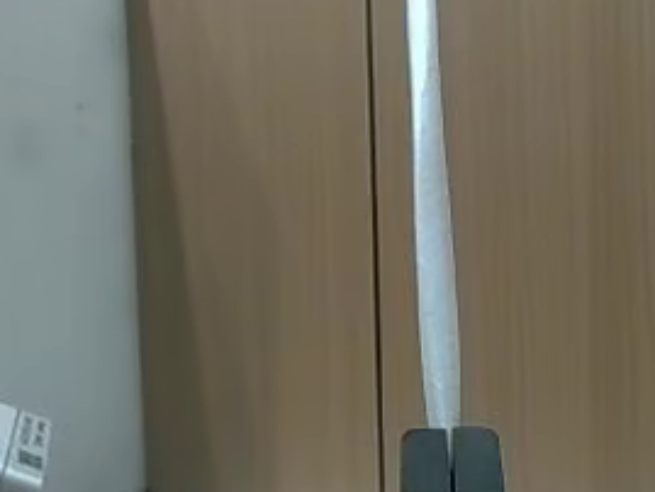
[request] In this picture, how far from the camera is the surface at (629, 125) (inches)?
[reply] 19.6
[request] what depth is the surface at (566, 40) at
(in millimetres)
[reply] 524
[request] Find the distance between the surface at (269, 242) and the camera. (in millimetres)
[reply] 772
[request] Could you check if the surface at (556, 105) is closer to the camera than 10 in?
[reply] no
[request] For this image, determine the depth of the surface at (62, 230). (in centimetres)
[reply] 88.9
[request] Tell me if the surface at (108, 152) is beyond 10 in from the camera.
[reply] yes
